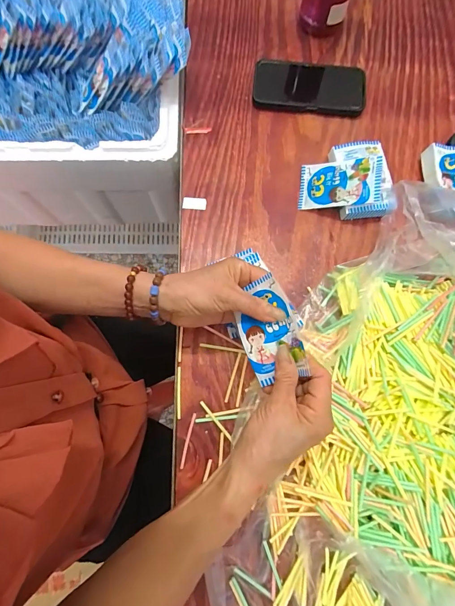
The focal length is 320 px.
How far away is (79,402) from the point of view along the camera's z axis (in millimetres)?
314

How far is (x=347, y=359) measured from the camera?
37.6cm

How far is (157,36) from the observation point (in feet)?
1.474

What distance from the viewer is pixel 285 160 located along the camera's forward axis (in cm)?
46.4

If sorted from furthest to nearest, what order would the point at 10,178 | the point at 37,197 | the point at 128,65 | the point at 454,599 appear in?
the point at 37,197, the point at 10,178, the point at 128,65, the point at 454,599

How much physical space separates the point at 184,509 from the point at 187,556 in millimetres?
34

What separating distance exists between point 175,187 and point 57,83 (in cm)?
24.2

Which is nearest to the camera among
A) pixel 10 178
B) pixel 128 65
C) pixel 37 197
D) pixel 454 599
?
pixel 454 599

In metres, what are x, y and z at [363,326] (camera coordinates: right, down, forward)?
(0.165, 0.028, 0.386)

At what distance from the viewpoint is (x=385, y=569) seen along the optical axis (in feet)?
1.043

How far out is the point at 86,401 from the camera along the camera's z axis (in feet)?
1.071

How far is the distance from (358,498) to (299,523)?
0.071 m

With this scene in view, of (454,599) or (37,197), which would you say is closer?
(454,599)

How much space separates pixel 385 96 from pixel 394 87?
2.3cm

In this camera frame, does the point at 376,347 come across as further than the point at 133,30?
No

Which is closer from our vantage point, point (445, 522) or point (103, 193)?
point (445, 522)

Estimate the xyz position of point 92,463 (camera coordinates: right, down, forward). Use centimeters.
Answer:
(-13.0, 15.5, 30.6)

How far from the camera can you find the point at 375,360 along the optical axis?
0.376m

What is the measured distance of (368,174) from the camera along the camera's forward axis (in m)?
0.408

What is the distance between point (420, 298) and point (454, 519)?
23.6 centimetres

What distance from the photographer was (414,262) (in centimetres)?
40.3

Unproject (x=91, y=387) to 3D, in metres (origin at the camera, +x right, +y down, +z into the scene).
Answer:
(-0.147, 0.091, 0.345)

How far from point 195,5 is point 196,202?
1.177 ft
